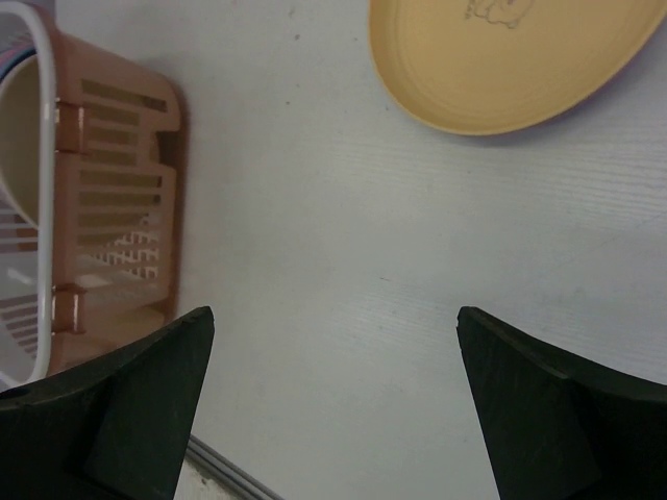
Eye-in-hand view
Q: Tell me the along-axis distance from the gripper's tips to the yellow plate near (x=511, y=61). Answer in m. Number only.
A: 0.199
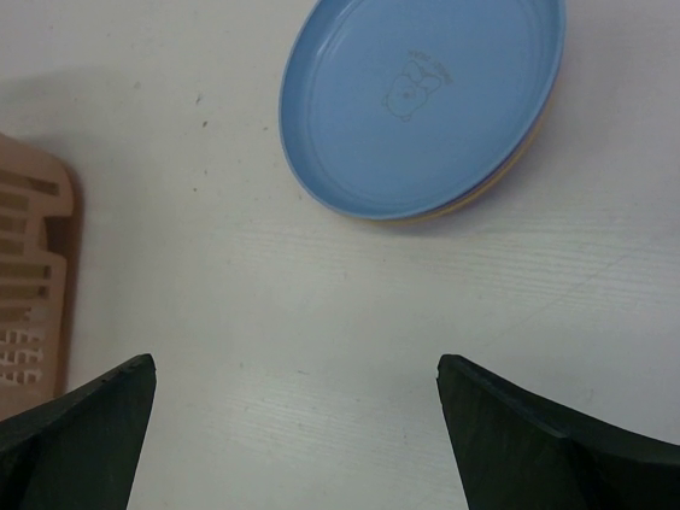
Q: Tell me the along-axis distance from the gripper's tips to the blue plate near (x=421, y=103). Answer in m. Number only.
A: 0.231
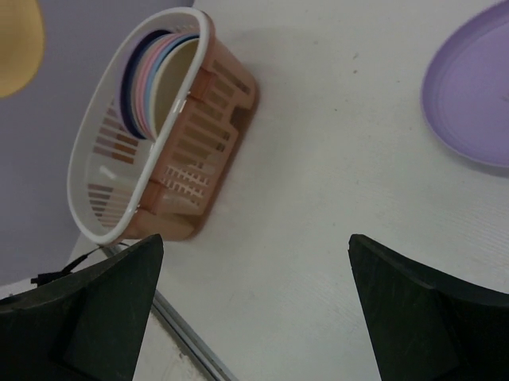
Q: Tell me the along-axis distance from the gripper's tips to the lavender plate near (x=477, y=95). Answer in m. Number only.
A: 0.229
